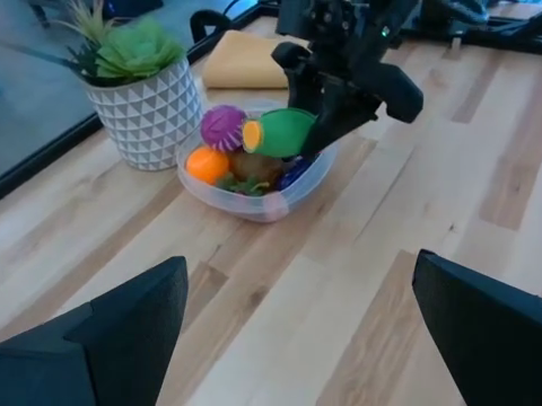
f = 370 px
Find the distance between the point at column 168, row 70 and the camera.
The depth is 42 centimeters.
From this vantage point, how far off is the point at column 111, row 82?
Close to 42 centimeters.
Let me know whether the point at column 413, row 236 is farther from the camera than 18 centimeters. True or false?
True
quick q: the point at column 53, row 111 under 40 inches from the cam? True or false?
False
